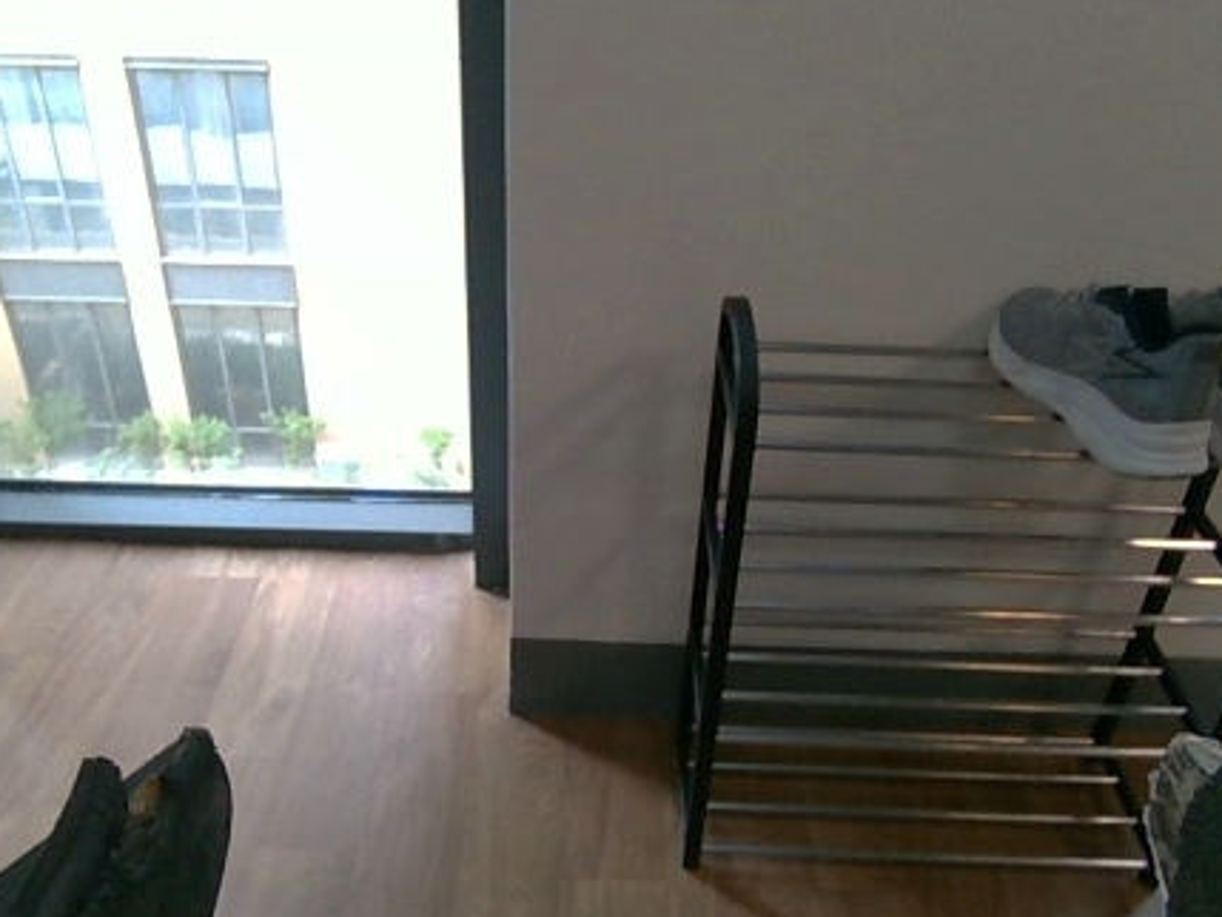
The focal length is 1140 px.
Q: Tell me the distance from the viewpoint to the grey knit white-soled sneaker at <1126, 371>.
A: Roughly 80.2 centimetres.
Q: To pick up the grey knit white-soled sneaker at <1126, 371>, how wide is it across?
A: Roughly 16.2 centimetres.
